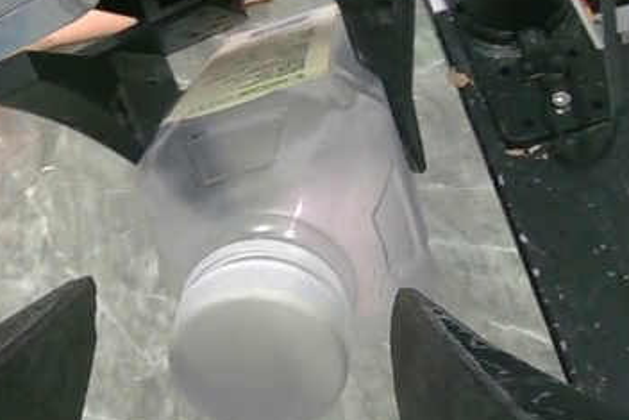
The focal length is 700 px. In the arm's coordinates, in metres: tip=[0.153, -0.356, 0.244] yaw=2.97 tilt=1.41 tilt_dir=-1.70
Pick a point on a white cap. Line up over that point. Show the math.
White cap: at (263, 324)
Spot straight below the gripper: (243, 303)
Offset right in the image: about 0.005 m
Offset up in the image: about -0.006 m
Image right, in the arm's axes = (cos(yaw), sin(yaw)) = (cos(2.97), sin(2.97)) = (-0.985, 0.171)
Image up, in the arm's axes = (-sin(yaw), cos(yaw)) = (-0.171, -0.985)
Move = offset right * image right + offset up * image up = 0.005 * (-0.985, 0.171) + (-0.006) * (-0.171, -0.985) = (-0.004, 0.007) m
Target = tip + move = (0.153, -0.356) + (-0.004, 0.007) = (0.149, -0.349) m
Distance to move = sqrt((-0.004)^2 + 0.007^2) = 0.008 m
Lined up to begin with (within 0.02 m)? 0.008 < 0.02, so yes
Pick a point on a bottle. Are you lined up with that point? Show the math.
Bottle: at (279, 190)
Spot straight below the gripper: (243, 303)
Offset right in the image: about 0.006 m
Offset up in the image: about 0.031 m
Image right, in the arm's axes = (cos(yaw), sin(yaw)) = (cos(2.97), sin(2.97)) = (-0.985, 0.171)
Image up, in the arm's axes = (-sin(yaw), cos(yaw)) = (-0.171, -0.985)
Move = offset right * image right + offset up * image up = 0.006 * (-0.985, 0.171) + 0.031 * (-0.171, -0.985) = (-0.011, -0.030) m
Target = tip + move = (0.153, -0.356) + (-0.011, -0.030) = (0.142, -0.386) m
Distance to move = sqrt((-0.011)^2 + (-0.030)^2) = 0.032 m
Lined up (within 0.02 m)? 0.032 >= 0.02, so no
